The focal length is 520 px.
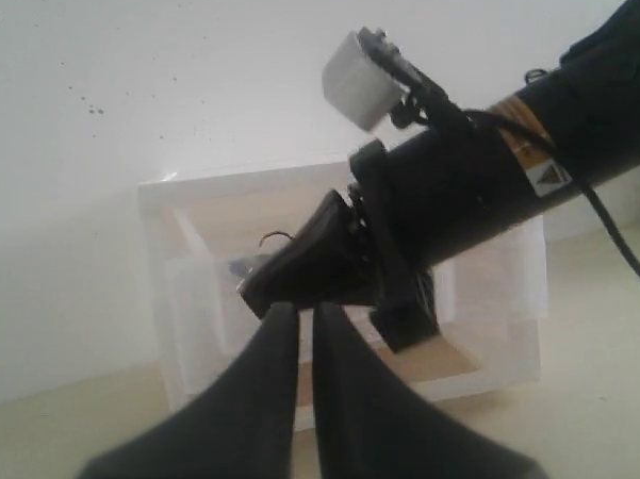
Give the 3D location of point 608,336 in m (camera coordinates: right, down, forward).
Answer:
(0.336, 0.113, 0.629)

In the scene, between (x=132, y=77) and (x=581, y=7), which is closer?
(x=132, y=77)

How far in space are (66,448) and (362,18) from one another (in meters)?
0.604

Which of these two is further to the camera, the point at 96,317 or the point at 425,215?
the point at 96,317

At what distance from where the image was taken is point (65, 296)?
61.8cm

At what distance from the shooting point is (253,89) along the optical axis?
646 millimetres

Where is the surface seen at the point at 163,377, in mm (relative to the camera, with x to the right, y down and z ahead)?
(-191, 168, 648)

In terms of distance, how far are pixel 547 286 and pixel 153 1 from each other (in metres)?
0.645

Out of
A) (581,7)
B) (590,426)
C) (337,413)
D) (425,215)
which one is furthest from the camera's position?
(581,7)

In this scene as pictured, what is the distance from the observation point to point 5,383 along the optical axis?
0.619 m

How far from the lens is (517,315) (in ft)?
2.056

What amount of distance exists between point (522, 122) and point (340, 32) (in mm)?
465

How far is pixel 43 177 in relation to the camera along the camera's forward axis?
0.571m

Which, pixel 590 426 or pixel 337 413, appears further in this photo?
pixel 590 426

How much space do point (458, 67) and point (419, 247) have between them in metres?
0.563

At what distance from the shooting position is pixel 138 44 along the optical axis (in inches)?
22.60

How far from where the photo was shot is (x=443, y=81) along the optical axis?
75.8 centimetres

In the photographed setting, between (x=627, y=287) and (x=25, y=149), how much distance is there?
2.562ft

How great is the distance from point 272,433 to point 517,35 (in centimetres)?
85.2

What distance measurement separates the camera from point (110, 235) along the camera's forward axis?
2.028 feet

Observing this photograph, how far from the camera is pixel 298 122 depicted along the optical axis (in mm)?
685

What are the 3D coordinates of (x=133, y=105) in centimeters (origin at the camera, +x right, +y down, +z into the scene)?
(-21.2, -15.2, 59.0)

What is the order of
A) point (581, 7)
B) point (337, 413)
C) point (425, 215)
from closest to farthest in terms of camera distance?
1. point (337, 413)
2. point (425, 215)
3. point (581, 7)
